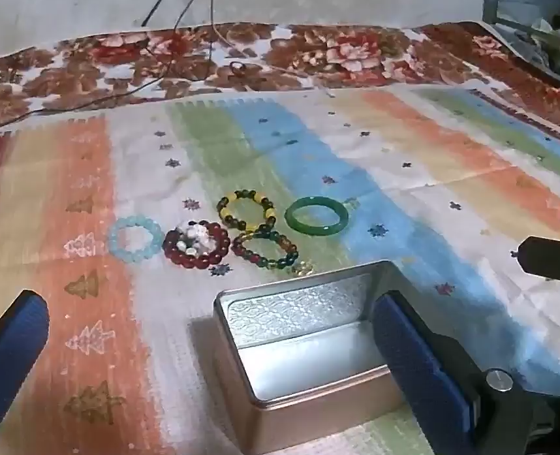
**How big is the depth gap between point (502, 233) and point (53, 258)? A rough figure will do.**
4 in.

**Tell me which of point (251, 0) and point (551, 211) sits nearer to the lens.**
Point (551, 211).

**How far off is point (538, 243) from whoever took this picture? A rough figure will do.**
7 in.

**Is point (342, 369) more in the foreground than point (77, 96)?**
Yes.

